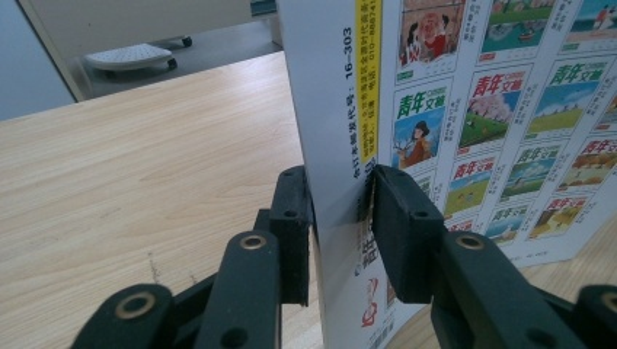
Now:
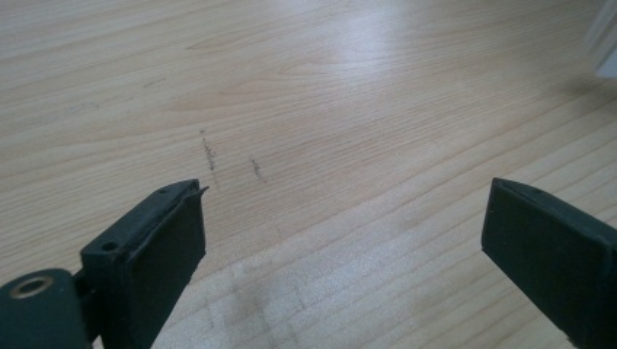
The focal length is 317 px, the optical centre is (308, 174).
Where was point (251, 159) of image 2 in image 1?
[190, 275]
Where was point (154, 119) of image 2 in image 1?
[108, 247]
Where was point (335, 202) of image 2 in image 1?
hidden
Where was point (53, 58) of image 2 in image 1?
[19, 198]
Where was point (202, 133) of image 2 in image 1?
[150, 255]
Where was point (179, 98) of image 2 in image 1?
[131, 225]
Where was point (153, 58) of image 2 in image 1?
[110, 191]
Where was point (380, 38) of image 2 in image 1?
[298, 160]
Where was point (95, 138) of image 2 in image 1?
[53, 269]
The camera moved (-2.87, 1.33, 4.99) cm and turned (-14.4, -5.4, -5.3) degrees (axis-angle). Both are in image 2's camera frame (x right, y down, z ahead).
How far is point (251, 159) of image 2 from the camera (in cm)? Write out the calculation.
Same point in image 1: (190, 275)
Lens distortion: small
With the camera's turn undone = (190, 275) rotated by (14.4, 5.4, 5.3) degrees = (223, 181)
Parallax in x = 223 - 251 = -28 px
Pixels from centre = 223 - 308 = -85 px
Depth = (focal length * move right - pixels from centre * move ahead) / parallax = (317 * (-2.87) - (-85) * 4.99) / (-28) = (-909.79 - (-424.15)) / (-28) = -485.64 / (-28) = 17.3 cm
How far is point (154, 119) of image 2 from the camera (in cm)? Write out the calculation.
Same point in image 1: (108, 247)
Lens distortion: small
With the camera's turn undone = (108, 247) rotated by (14.4, 5.4, 5.3) degrees = (149, 148)
Parallax in y = 148 - 119 = 29 px
Pixels from centre = 148 - 174 = -26 px
Depth = (focal length * move down - pixels from centre * move ahead) / parallax = (317 * 1.33 - (-26) * 4.99) / 29 = (421.61 - (-129.74)) / 29 = 551.35 / 29 = 19.0 cm
